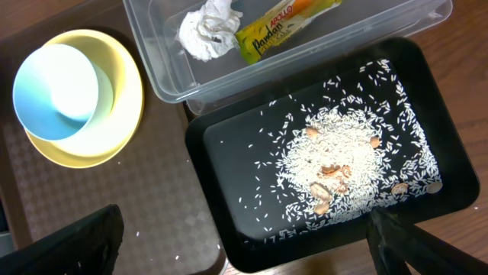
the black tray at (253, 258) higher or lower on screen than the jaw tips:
lower
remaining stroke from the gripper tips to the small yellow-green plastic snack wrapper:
0.251 m
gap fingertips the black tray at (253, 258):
0.231 m
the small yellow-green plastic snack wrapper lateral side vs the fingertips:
right
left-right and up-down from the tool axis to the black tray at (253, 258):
right by 0.013 m, down by 0.186 m
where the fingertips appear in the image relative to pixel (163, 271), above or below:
above
